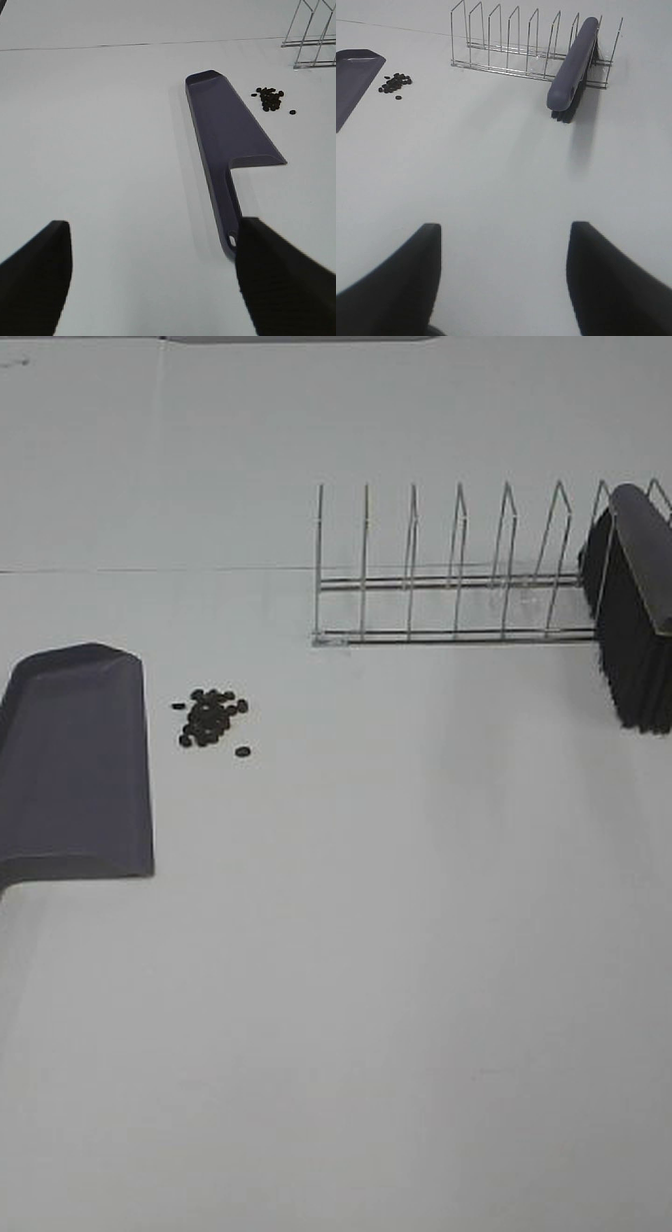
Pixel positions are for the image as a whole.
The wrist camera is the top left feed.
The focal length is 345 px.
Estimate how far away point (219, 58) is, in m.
0.660
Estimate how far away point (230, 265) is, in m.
0.380
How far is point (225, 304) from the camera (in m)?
0.351
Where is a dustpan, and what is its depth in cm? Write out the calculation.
Position in the image: (229, 140)
Endpoints: (204, 169), (280, 152)
Size in the image = sqrt((280 - 204)**2 + (169 - 152)**2) = 78 px
Real size ~ 11.4 cm
Distance from the camera = focal length * real size / size in the image = 345 * 11.4 / 78 = 50.4 cm
